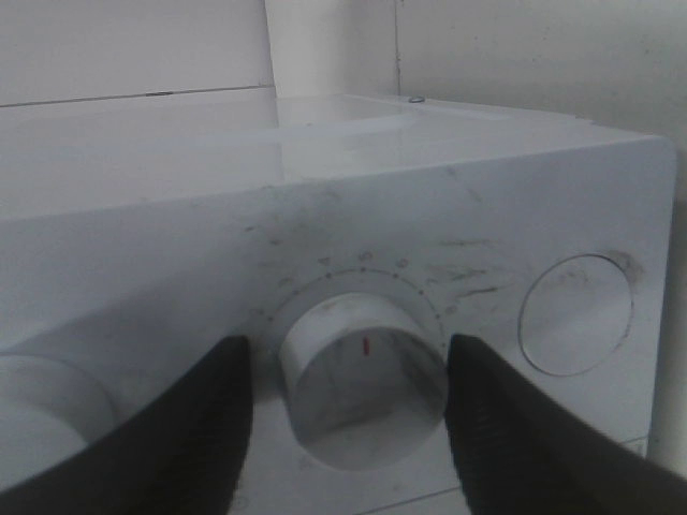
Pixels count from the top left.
Question: Range to point x=441, y=162? (Unit: inches) Reply in plain English.
Answer: Point x=441, y=162 is at a depth of 5.0 inches.

Question: Estimate how far from the lens point x=205, y=274 is. (Unit: inches) Reply in plain English.
Answer: Measured from the camera, point x=205, y=274 is 4.6 inches away.

Question: Give the 3D distance separating point x=441, y=162 and point x=206, y=88. (Unit: inches) Reply in plain English.
Answer: As the crow flies, point x=441, y=162 to point x=206, y=88 is 29.8 inches.

Question: Which sits in front relative to the camera, point x=84, y=376 or point x=616, y=214? Reply in plain English.
Answer: Comparing point x=84, y=376 with point x=616, y=214, the nearer to the camera is point x=84, y=376.

Question: i need the depth for point x=681, y=196
(Unit: inches) Reply in plain English.
Answer: By my estimate, point x=681, y=196 is 6.4 inches from the camera.

Question: If I drew a straight line from point x=84, y=376 to point x=616, y=214, how long would it be? (Unit: inches) Reply in plain English.
Answer: The real-world distance between point x=84, y=376 and point x=616, y=214 is approximately 5.3 inches.

Question: For this image, determine the depth of point x=206, y=88. (Unit: inches) Reply in plain English.
Answer: In camera coordinates, point x=206, y=88 has a depth of 32.2 inches.

Question: Need depth of point x=649, y=243 from the camera. (Unit: inches) Reply in plain English.
Answer: Point x=649, y=243 is at a depth of 5.7 inches.

